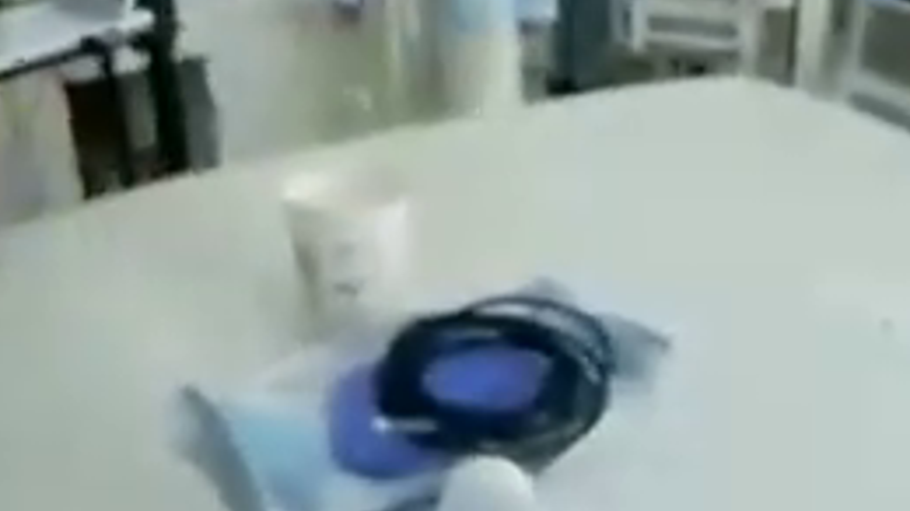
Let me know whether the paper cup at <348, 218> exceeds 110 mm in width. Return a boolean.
false

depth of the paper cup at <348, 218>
The distance between the lens and the paper cup at <348, 218> is 0.362 m.

